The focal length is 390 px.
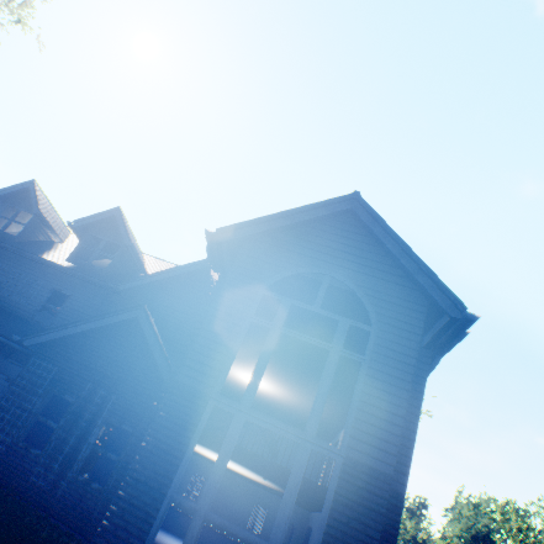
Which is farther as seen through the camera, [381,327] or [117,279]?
[117,279]

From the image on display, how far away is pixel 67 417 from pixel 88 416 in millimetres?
585

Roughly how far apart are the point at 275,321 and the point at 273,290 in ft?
6.29

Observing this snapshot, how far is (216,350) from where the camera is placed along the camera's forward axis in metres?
7.90

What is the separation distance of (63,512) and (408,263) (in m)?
10.1

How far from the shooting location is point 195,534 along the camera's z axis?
6320mm

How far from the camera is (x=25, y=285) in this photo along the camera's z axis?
15.4m

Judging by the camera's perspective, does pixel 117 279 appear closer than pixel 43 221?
Yes

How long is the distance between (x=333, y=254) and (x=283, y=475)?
7458mm

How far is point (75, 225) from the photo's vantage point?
16.7 metres

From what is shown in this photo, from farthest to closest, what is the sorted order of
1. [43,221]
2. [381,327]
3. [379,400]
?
[43,221]
[381,327]
[379,400]

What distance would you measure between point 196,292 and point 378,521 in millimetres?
10517

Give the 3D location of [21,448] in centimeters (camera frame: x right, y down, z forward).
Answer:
(-676, 477, 1010)

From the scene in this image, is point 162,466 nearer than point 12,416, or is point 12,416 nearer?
point 162,466

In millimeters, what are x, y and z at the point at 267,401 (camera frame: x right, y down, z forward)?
(-329, 6519, 20187)

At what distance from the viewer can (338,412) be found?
16.8m

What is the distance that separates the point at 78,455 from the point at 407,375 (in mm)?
8498

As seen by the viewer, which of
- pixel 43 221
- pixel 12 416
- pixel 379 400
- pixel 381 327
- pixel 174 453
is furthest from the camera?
pixel 43 221

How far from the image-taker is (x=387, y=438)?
7199 millimetres

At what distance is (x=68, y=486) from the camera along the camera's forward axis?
31.9ft

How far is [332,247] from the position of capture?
30.4 ft

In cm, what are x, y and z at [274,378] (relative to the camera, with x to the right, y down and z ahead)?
(3, 432, 1634)

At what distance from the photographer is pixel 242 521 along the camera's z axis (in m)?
28.7
